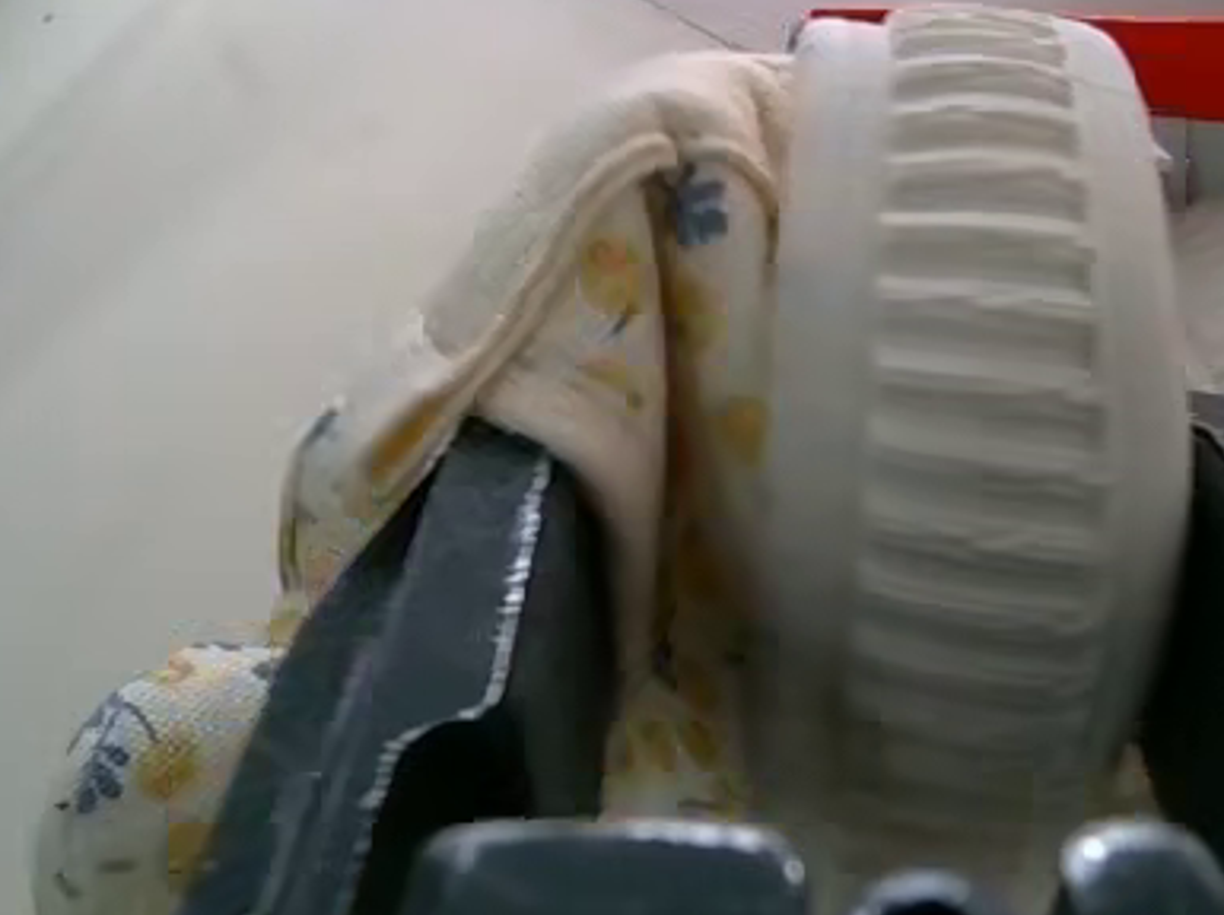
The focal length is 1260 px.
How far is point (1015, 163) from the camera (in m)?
0.078
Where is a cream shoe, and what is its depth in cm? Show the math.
Location: (987, 395)
Endpoints: (765, 451), (1189, 491)
Size in the image = sqrt((1189 - 765)^2 + (491 - 451)^2) = 426 px
Physical size: about 2.5 cm
Depth = focal length * physical size / size in the image = 1260 * 2.5 / 426 = 7.4 cm
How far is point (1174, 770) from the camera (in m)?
0.077
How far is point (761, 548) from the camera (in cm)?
7.6
